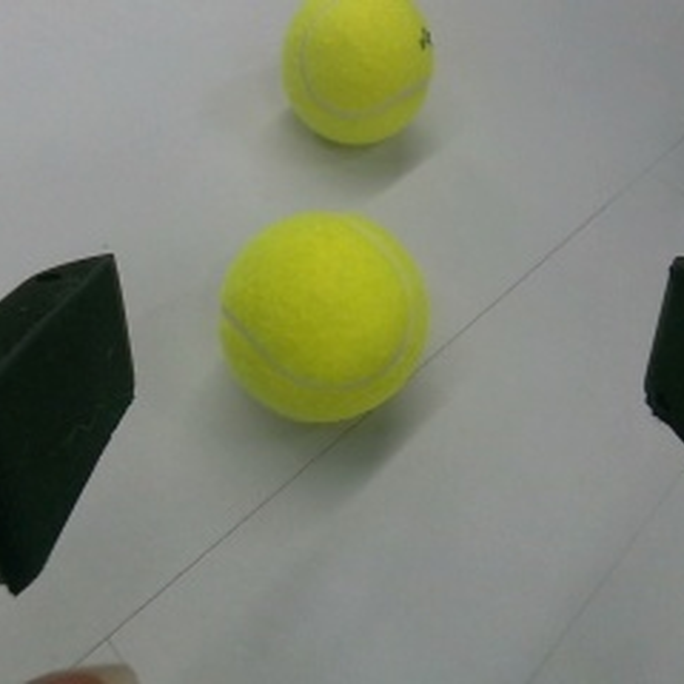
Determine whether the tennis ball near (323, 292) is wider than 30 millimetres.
yes
